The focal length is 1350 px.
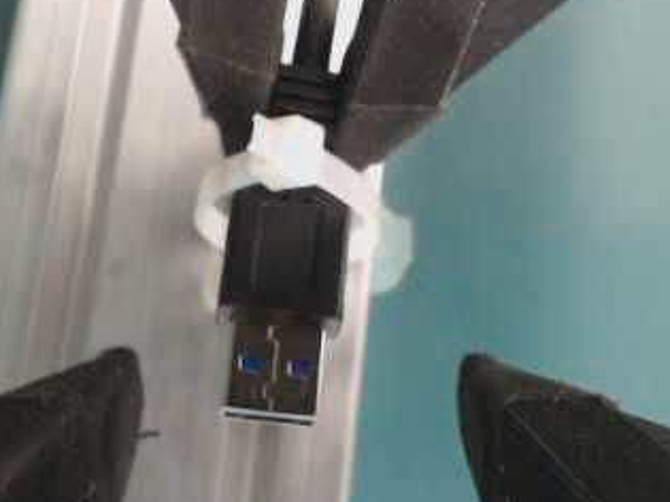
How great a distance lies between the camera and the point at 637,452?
10.7 cm

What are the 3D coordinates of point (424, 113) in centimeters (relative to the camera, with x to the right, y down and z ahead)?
(1.0, -1.6, 15.8)

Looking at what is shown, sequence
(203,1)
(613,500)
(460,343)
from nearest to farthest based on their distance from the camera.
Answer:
(613,500), (203,1), (460,343)

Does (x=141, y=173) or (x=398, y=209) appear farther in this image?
(x=398, y=209)

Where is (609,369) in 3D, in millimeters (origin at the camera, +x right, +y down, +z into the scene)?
(47, 20, 233)

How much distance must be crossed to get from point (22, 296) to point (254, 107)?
5.6 cm

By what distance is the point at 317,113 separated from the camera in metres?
0.165

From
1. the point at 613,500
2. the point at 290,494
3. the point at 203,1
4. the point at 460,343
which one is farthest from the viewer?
the point at 460,343

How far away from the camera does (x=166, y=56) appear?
8.55 inches

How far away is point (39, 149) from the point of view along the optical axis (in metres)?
0.207

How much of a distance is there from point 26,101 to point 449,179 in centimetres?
7.5

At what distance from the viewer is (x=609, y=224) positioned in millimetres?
242

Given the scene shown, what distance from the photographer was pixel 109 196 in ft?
0.679

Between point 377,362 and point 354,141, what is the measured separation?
71mm

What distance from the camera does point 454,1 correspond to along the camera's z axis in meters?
0.140

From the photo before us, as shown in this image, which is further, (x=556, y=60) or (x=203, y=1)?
(x=556, y=60)

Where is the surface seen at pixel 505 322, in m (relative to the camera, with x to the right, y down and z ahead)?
(0.029, 0.012, 0.233)

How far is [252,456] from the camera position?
19.8 cm

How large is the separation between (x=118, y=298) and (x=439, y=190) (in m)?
0.066

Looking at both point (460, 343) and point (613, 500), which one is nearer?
point (613, 500)

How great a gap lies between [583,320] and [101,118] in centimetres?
8.9

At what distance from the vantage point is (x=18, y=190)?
0.670 ft
